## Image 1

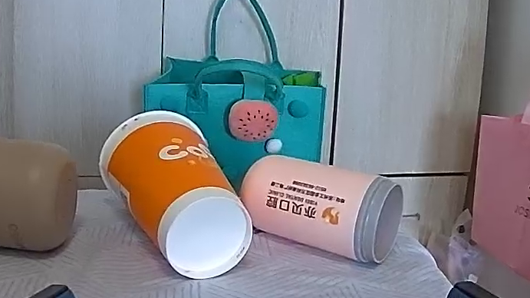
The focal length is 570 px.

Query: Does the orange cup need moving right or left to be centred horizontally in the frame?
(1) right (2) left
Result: (1)
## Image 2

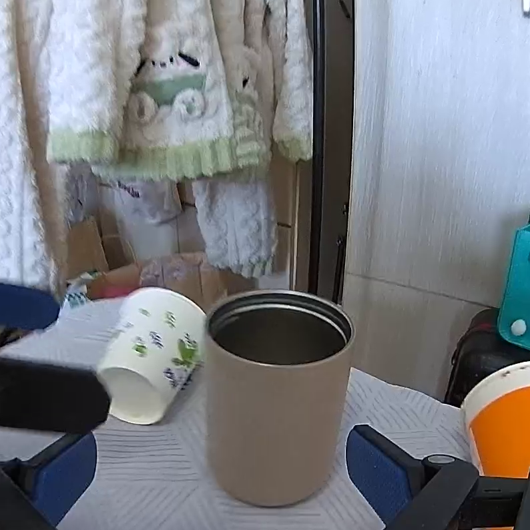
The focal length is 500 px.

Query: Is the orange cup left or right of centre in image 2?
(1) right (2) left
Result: (1)
